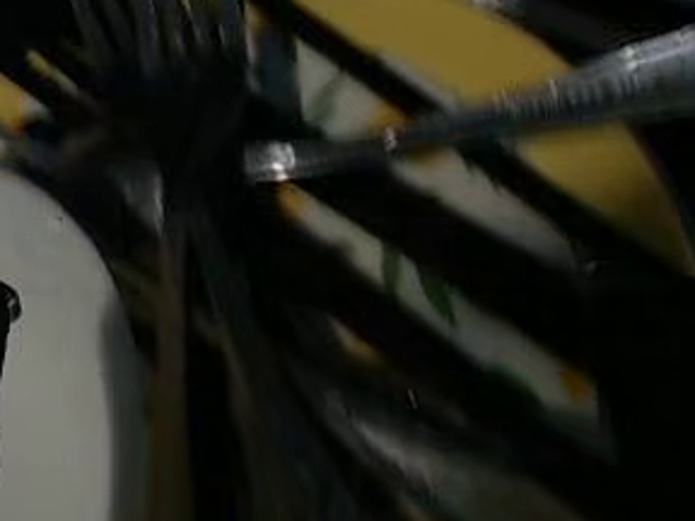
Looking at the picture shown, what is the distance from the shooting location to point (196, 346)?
157 mm

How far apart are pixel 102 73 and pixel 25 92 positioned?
3.1cm

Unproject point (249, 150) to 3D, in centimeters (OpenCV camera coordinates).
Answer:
(-1.8, -2.1, 18.5)

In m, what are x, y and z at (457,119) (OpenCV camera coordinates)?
(0.020, -0.025, 0.177)

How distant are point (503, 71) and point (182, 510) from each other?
10.4 cm

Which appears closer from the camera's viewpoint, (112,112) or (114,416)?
(114,416)

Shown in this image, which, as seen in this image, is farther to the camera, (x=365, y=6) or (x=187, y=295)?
(x=365, y=6)

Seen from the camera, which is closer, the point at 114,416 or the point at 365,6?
the point at 114,416

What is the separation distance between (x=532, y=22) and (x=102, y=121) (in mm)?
90

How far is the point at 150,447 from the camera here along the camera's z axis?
13.8cm

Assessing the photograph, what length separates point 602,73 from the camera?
0.175m

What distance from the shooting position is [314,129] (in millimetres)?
194

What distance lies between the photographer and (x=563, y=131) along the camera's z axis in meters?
0.174

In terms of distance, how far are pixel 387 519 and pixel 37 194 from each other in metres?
0.080

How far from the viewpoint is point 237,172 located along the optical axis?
0.181 metres

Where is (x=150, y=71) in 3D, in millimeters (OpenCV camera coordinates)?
(-40, -39, 197)

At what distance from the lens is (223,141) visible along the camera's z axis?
0.595 ft

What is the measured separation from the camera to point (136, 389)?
0.482 ft

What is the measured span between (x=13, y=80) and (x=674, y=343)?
186mm

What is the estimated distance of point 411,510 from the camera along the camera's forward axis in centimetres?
14.5

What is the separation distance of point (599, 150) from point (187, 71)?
3.17 inches
